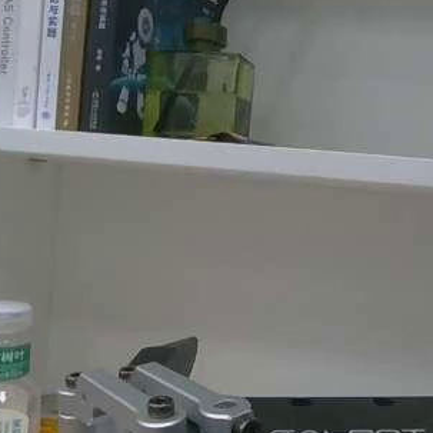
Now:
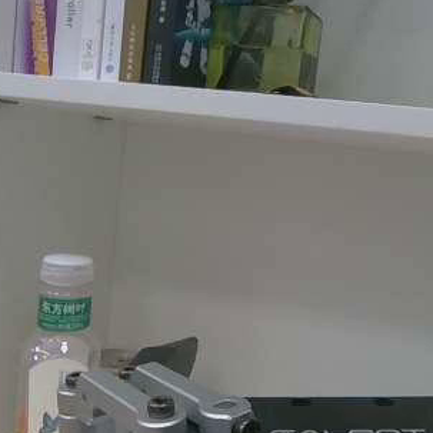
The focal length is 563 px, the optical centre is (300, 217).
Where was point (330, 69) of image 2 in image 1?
[263, 112]
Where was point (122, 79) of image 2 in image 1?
[59, 126]
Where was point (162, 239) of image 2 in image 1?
[100, 279]
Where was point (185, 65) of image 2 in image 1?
[121, 110]
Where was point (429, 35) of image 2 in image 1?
[355, 77]
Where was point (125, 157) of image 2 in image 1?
[60, 199]
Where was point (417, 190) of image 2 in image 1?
[351, 223]
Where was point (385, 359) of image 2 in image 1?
[326, 387]
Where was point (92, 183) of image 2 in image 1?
[27, 226]
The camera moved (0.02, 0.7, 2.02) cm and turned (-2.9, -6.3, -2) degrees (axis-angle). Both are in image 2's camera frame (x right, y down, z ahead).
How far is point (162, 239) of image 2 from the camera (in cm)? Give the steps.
In image 1: (100, 279)
Lens distortion: small
Corrected for the turn = (100, 279) rotated by (2.9, 6.3, 2) degrees = (167, 243)
Disparity in x = 167 - 162 = 5 px, too small to triangulate
Estimated depth: about 65.9 cm
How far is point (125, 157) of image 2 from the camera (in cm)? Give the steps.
In image 1: (60, 199)
Lens distortion: small
Corrected for the turn = (60, 199) rotated by (2.9, 6.3, 2) degrees = (131, 165)
Disparity in y = 165 - 157 = 8 px, too small to triangulate
Estimated depth: about 66.6 cm
